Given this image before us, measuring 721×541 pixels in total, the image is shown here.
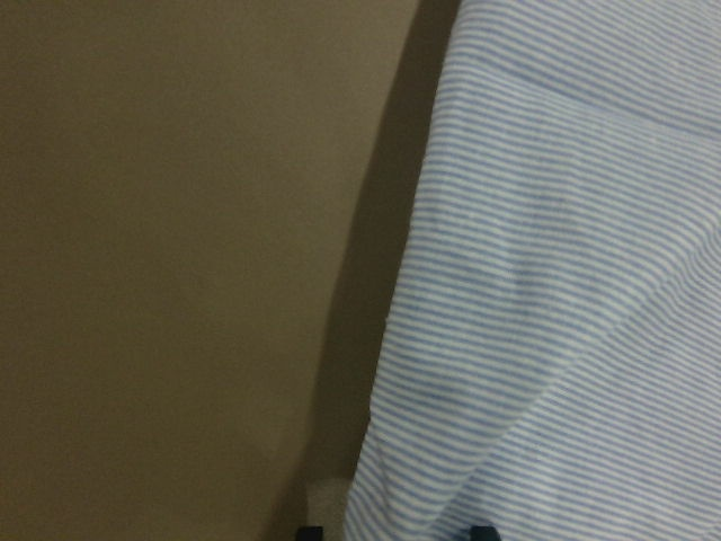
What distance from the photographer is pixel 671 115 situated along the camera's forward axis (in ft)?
0.506

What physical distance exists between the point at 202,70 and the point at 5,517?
5.01 inches

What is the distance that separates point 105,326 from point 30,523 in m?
0.053

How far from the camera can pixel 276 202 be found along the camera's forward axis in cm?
14.9

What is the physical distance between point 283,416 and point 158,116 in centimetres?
8.9

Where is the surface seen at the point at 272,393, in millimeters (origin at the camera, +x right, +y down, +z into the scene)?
(-25, 34, 149)

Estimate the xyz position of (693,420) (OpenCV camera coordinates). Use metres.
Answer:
(0.107, 0.048, 0.169)

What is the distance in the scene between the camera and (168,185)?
0.464ft

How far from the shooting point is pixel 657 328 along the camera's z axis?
16.4 centimetres

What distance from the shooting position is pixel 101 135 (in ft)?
0.449

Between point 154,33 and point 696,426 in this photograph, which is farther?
point 696,426

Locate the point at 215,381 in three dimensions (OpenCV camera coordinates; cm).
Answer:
(-4.0, 3.0, 14.5)

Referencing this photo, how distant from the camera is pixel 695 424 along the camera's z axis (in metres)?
0.169

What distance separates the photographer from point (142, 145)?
0.457 ft

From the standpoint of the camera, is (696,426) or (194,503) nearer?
(194,503)

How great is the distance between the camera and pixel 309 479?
0.499ft

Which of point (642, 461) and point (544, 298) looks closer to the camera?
point (544, 298)

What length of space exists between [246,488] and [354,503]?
0.101ft

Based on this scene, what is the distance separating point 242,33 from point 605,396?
0.490 feet

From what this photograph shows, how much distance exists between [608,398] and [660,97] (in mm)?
91

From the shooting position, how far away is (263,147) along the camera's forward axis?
0.485 feet
